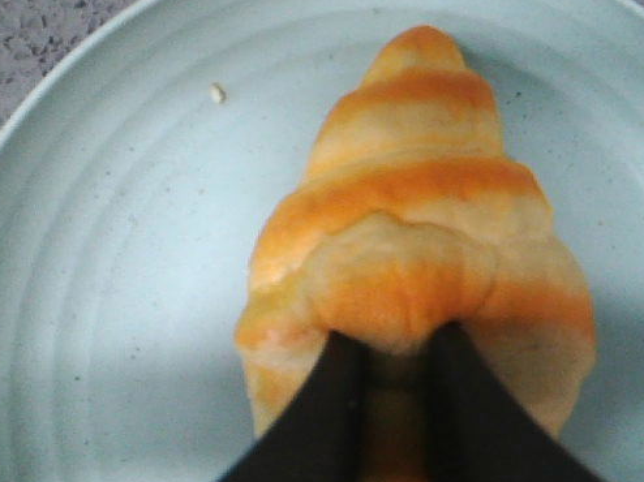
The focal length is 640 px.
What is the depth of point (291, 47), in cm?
15.6
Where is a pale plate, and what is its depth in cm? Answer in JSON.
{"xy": [128, 189], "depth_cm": 14.7}
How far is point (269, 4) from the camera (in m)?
0.148
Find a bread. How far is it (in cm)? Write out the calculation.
Pixel: (412, 228)
Opposite edges: (250, 401), (540, 188)
Apparent size = √((540 − 250)² + (401 − 188)²) = 360 px
True size ≈ 7.2 cm
Depth = focal length × true size ÷ apparent size = 640 × 7.2 ÷ 360 = 12.8 cm
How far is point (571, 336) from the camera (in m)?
0.123
